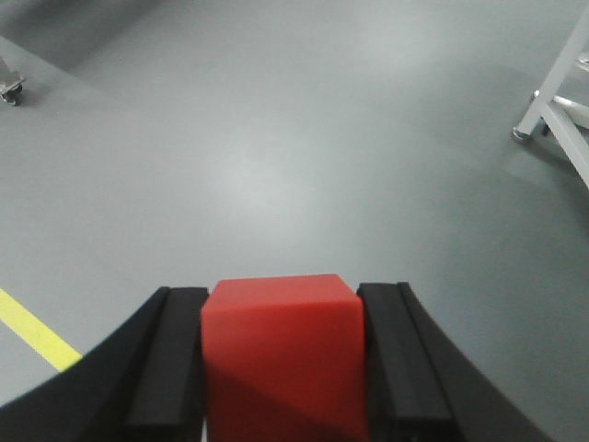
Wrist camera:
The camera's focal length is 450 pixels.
### How far is the spot at (80,126) from where the picture was taken?
A: 8 feet B: 5 feet
B

### If I'm looking through this camera, how far away is the spot at (153,37)?
A: 3 feet B: 6 feet C: 1 foot D: 2 feet
B

### Measure the straight-line distance from the spot at (438,122) to the spot at (27,280).
A: 7 feet B: 4 feet
B

### Who is nearer to the camera, the spot at (27,280) or the spot at (194,289)?
A: the spot at (194,289) B: the spot at (27,280)
A

### Is the camera more than 5 feet away from the spot at (40,286)?
A: Yes B: No
B

